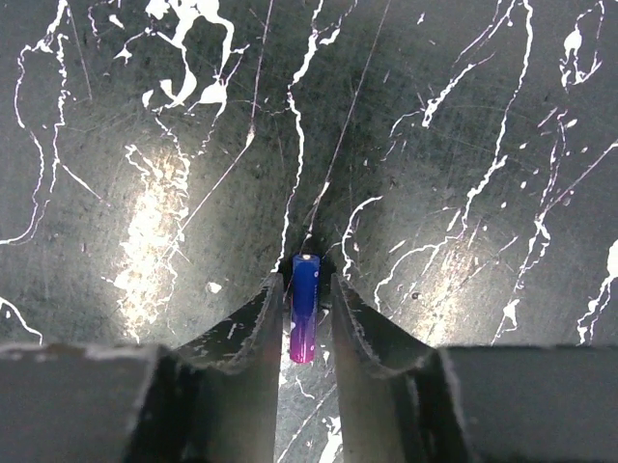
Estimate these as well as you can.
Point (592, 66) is 0.0 centimetres above the work surface.
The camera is 14.5 centimetres above the work surface.
